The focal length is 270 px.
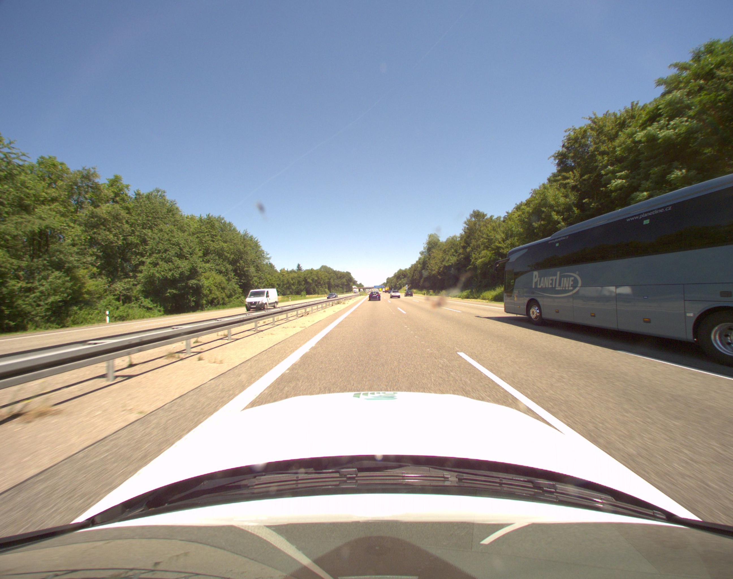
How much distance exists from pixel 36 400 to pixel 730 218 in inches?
479

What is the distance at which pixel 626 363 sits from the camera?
547cm

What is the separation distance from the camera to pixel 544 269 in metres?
10.4

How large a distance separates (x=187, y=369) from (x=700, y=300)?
1051 cm

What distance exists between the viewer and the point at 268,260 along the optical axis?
73.2m

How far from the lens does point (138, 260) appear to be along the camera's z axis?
115 feet

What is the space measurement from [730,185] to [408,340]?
7311 millimetres

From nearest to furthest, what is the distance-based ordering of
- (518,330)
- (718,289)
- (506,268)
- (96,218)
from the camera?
1. (718,289)
2. (518,330)
3. (506,268)
4. (96,218)

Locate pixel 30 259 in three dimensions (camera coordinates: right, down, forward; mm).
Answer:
(-27817, -2302, 22370)

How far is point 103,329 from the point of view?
18.4 meters

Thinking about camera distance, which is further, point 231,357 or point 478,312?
point 478,312

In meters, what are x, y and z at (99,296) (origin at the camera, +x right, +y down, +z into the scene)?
(-28.46, 0.93, 28.72)

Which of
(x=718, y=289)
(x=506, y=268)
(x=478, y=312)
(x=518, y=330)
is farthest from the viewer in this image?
(x=478, y=312)

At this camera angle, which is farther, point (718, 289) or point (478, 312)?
point (478, 312)

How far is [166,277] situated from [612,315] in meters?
42.1

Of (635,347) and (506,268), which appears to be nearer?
(635,347)

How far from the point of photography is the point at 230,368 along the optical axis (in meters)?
5.68

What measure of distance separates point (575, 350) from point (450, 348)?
292 centimetres

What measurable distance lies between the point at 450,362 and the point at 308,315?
565 inches

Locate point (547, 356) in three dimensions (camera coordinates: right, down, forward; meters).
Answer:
(3.95, 1.53, 6.16)

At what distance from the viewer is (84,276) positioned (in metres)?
27.5

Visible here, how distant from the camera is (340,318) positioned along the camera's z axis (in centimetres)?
1601

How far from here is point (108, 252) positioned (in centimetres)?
3028
